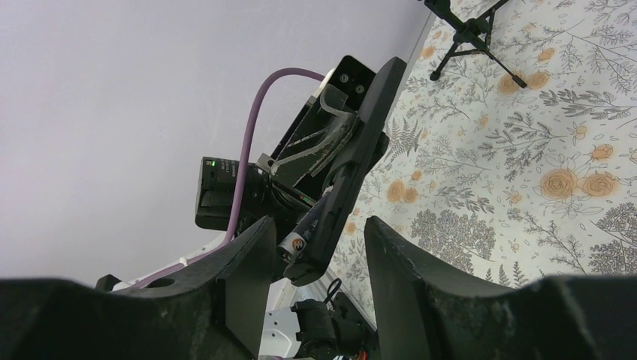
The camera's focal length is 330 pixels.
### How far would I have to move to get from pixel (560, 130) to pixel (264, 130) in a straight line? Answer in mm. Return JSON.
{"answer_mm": 532}

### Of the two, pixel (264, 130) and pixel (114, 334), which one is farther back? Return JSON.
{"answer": "pixel (264, 130)"}

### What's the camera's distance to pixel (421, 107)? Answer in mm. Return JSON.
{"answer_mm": 644}

